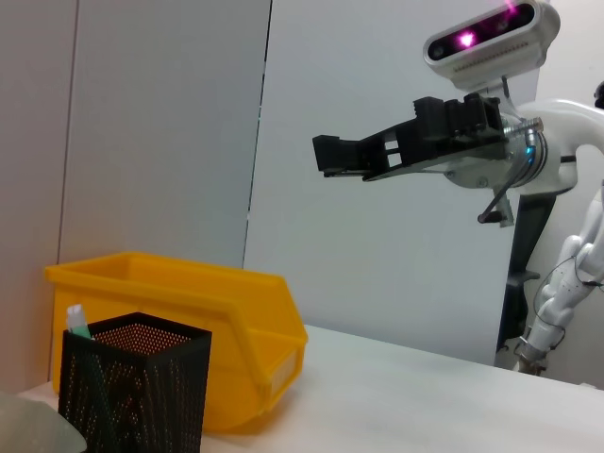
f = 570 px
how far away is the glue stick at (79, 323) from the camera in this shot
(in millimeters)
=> About 382 mm.
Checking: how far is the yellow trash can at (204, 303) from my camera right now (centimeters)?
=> 47.6 cm or so.
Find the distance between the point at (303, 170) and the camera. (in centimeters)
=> Maybe 90.2 cm.
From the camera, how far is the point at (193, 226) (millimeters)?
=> I'd estimate 776 mm.
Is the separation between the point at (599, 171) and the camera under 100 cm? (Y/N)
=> N.
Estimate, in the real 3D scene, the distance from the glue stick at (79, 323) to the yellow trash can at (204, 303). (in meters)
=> Roughly 0.116 m.
